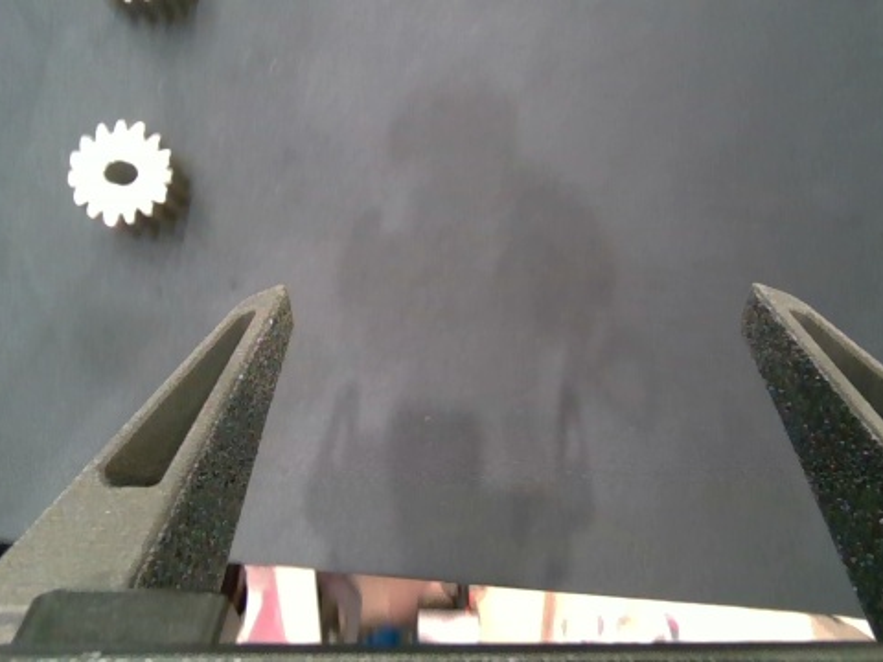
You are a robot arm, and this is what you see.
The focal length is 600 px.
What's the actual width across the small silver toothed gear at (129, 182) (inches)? 1.6 inches.
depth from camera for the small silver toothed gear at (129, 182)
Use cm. 26.3 centimeters.
